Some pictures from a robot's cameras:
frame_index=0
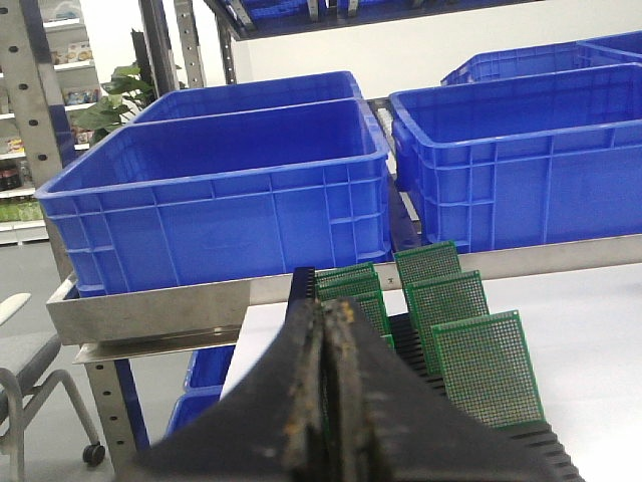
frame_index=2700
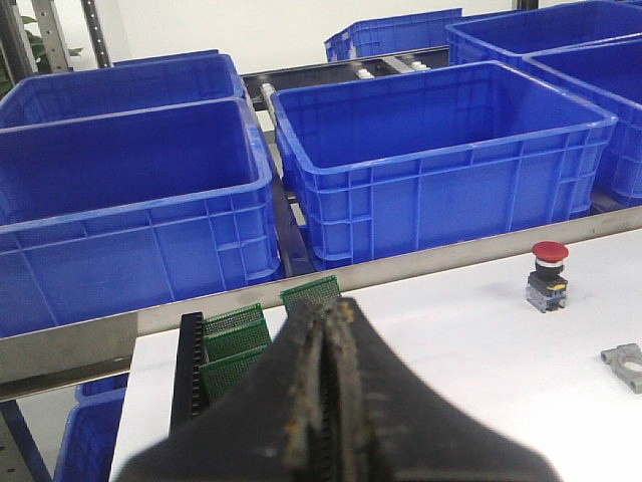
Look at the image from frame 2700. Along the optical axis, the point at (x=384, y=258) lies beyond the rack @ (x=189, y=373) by 24.8 centimeters.
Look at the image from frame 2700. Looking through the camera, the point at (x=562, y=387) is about 47.2 centimeters away.
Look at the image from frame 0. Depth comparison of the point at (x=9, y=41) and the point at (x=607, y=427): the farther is the point at (x=9, y=41).
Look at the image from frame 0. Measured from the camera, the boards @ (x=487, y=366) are 33.8 centimeters away.
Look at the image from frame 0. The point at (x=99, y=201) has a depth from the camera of 57.8 centimeters.
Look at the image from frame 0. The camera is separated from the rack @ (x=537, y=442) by 31.8 centimeters.
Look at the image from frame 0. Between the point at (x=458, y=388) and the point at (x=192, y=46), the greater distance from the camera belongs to the point at (x=192, y=46).
